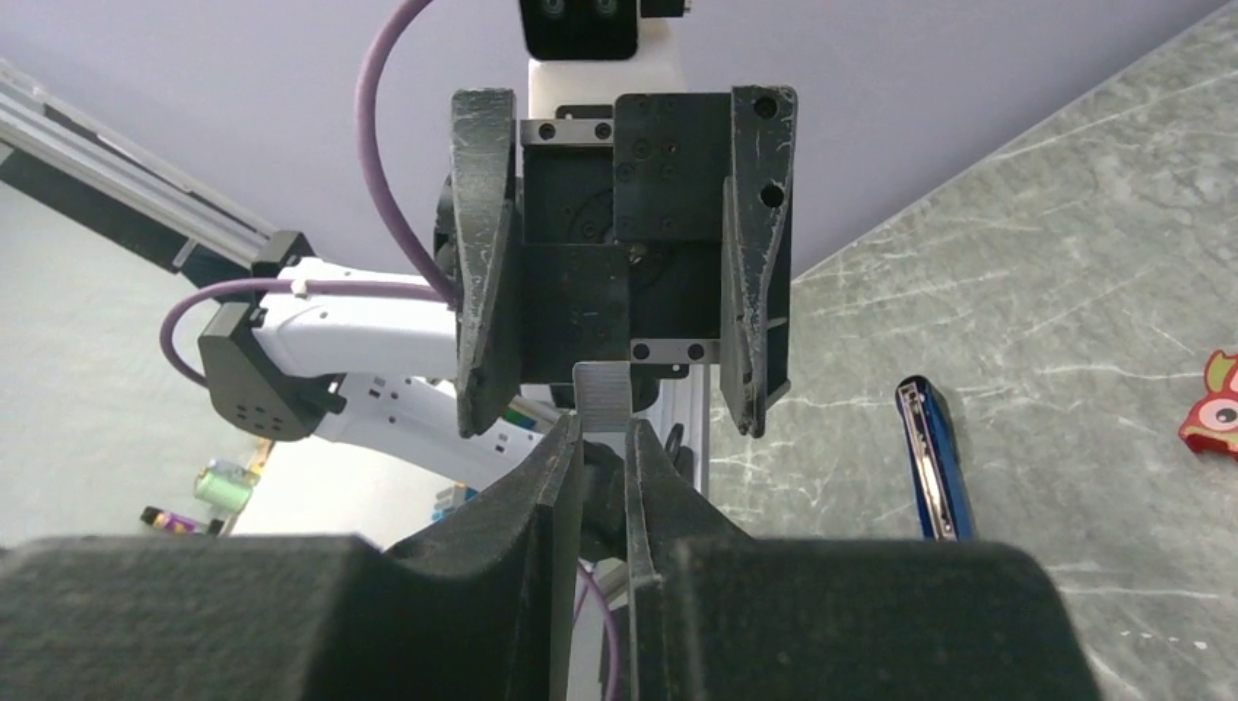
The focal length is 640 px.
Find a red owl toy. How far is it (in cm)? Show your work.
Pixel: (1209, 427)
Endpoints: (1208, 361), (1208, 450)
Apparent size = 450 − 361 = 89 px
True size ≈ 4.9 cm
Distance = focal length × true size ÷ apparent size = 640 × 4.9 ÷ 89 = 35.2 cm
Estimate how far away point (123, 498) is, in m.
2.090
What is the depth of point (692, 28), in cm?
54.2
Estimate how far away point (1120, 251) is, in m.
0.424
